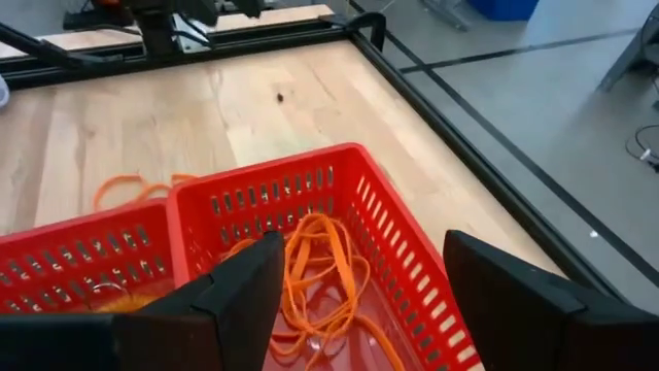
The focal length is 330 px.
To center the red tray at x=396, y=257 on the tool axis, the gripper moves 2.6 centimeters to the right and 4.5 centimeters down.
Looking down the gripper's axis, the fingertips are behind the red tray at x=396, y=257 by 6.2 centimeters.
